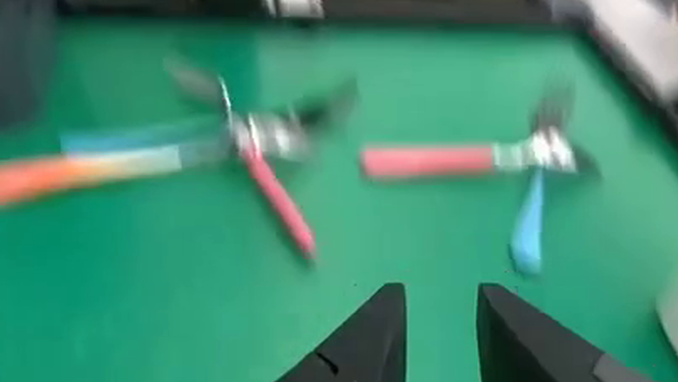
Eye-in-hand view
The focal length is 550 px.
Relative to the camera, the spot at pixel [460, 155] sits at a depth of 0.43 metres.
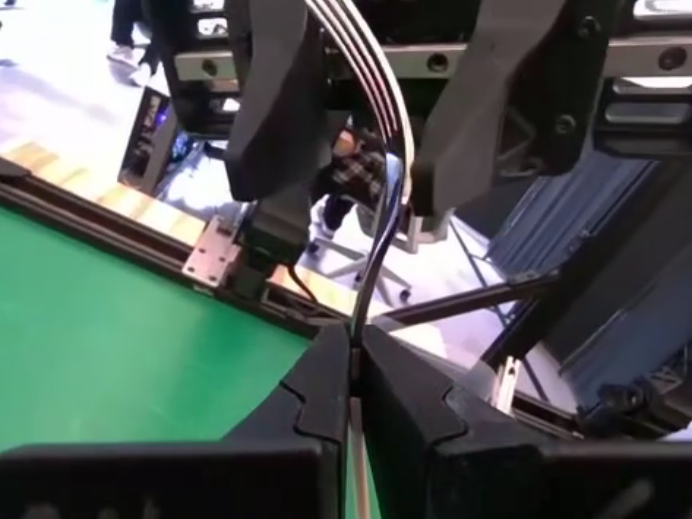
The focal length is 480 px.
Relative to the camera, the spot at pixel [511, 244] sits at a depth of 3.79 metres.
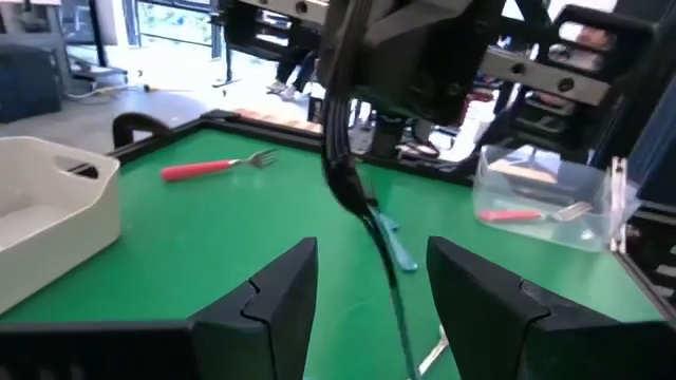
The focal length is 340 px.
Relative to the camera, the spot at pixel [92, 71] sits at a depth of 3.52 metres.
